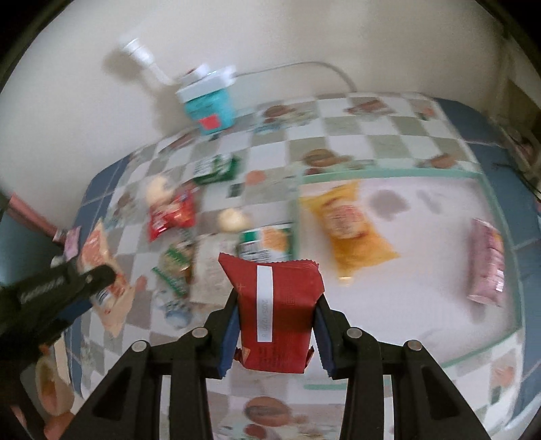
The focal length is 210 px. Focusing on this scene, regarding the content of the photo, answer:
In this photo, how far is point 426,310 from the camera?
16.9 centimetres

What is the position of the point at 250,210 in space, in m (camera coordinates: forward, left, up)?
(0.277, 0.032, 0.038)

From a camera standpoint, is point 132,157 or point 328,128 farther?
point 132,157

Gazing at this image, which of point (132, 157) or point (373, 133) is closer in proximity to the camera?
point (373, 133)

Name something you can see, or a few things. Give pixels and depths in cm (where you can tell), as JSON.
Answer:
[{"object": "green-rimmed tray", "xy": [500, 217]}, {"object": "green-and-white packet", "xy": [267, 242], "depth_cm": 22.1}, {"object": "yellow packet", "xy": [345, 227], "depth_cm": 18.7}, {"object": "pink packet", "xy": [489, 264]}]

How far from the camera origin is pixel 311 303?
9.9cm

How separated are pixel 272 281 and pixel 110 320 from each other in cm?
14.3

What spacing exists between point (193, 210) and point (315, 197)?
0.566 feet

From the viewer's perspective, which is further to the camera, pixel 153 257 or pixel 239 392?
pixel 153 257

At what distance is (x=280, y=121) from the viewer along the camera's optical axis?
1.150 ft

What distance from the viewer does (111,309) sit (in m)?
0.119

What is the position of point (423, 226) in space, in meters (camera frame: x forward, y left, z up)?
(0.207, -0.182, 0.015)

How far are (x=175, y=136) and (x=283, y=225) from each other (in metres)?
0.402

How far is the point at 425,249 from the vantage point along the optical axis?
0.196 m

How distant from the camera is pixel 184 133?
423mm

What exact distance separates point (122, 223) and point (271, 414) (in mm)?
424

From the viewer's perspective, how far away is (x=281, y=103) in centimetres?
37.6

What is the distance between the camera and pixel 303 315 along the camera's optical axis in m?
0.099
